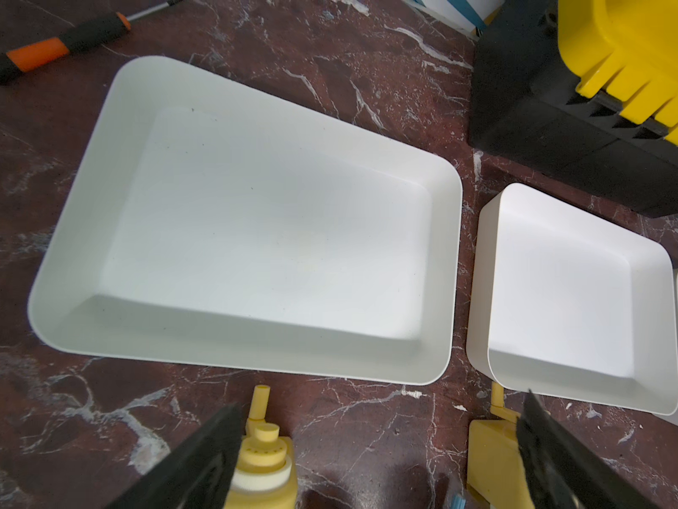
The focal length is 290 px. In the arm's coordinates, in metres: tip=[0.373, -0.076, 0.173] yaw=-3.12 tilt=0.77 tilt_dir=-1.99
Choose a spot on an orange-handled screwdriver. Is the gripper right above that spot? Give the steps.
Orange-handled screwdriver: at (51, 46)
Where the gripper would land: (315, 363)
Error right in the image ≈ -0.191 m
Error up in the image ≈ 0.208 m
Image right, in the arm's axes = (cos(yaw), sin(yaw)) = (cos(-3.12), sin(-3.12)) = (-1.000, -0.022)
Image up, in the arm's axes = (-sin(yaw), cos(yaw)) = (0.022, -1.000)
Move = error right × image right + error up × image up = -0.191 × (-1.000, -0.022) + 0.208 × (0.022, -1.000) = (0.196, -0.204) m
Target = tip + move = (0.373, -0.076) + (0.196, -0.204) = (0.569, -0.280) m
Distance to move = √(0.196² + (-0.204)²) = 0.283 m
Lined up (within 0.02 m)? 0.283 ≥ 0.02, so no
